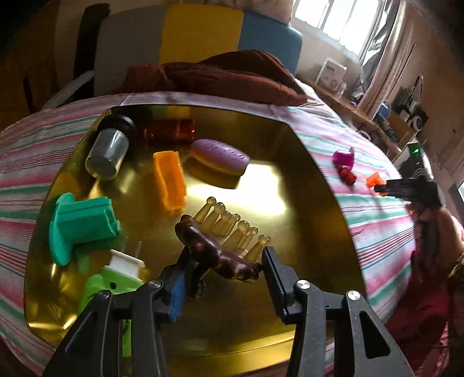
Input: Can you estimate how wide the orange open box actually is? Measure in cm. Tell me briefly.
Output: Probably around 2.9 centimetres.
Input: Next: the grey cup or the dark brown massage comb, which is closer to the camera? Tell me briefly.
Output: The closer one is the dark brown massage comb.
